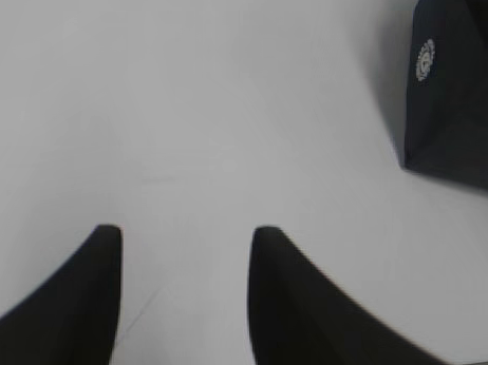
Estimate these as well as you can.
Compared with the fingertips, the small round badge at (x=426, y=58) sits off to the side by 19.6 cm right.
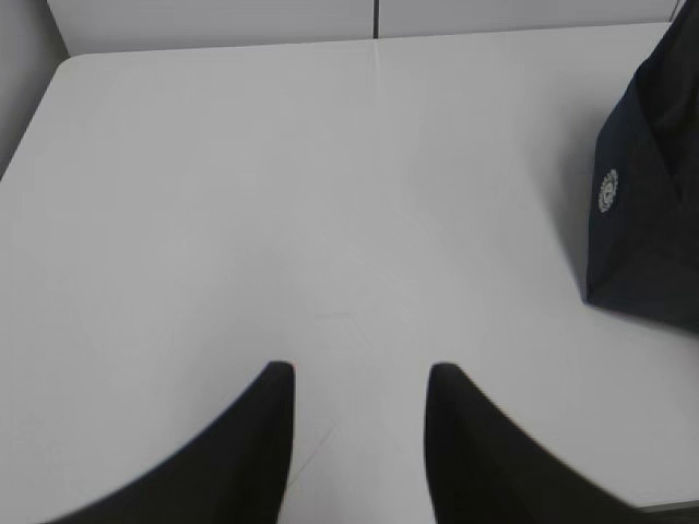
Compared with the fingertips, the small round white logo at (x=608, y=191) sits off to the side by 19.6 cm right.
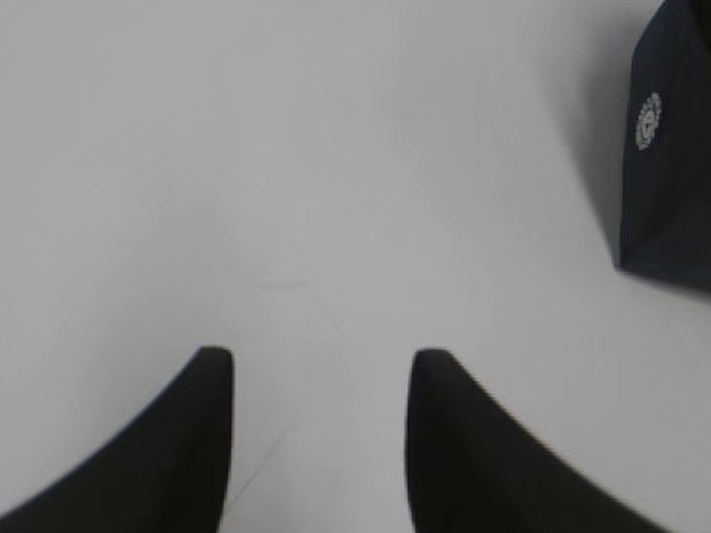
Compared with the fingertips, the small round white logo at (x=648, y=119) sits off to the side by 19.7 cm right.
